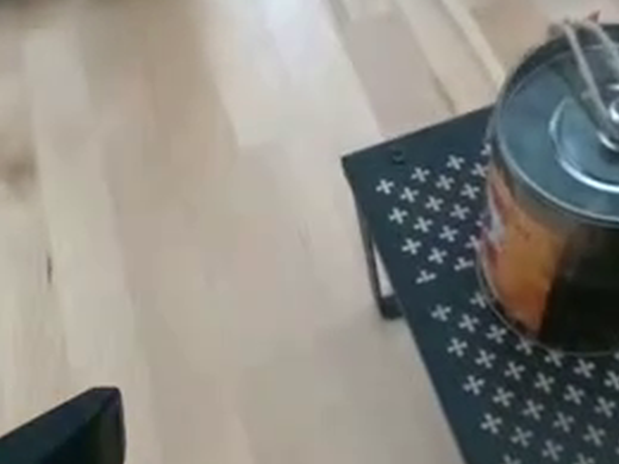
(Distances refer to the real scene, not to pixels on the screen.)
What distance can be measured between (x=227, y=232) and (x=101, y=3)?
0.255 metres

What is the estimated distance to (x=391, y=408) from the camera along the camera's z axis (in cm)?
42.3

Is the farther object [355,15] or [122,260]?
[355,15]

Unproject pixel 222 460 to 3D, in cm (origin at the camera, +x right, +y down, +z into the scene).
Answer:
(-4.8, 12.8, 42.2)

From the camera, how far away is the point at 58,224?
0.528m

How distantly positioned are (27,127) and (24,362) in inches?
7.60

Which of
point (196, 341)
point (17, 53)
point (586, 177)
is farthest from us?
point (17, 53)

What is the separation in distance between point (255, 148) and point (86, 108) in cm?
14.0

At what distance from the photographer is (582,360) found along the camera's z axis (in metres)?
0.283

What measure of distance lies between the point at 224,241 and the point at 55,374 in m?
0.133

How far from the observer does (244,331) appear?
463 mm

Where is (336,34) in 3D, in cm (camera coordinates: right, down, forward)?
(2.0, -14.4, 58.0)

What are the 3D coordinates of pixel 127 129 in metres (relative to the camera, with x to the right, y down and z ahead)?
(-0.131, -0.072, 0.563)

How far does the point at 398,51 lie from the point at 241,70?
0.375 feet

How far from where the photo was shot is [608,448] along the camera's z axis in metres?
0.264

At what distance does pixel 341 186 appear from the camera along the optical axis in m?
0.507

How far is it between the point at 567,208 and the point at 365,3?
41.0cm

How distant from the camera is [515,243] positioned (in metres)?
0.249

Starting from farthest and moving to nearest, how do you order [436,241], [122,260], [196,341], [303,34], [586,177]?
[303,34] > [122,260] > [196,341] > [436,241] > [586,177]

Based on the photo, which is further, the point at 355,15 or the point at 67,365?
the point at 355,15

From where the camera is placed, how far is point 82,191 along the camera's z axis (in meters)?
0.540

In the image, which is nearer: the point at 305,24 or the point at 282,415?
the point at 282,415

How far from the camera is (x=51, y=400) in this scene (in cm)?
45.8
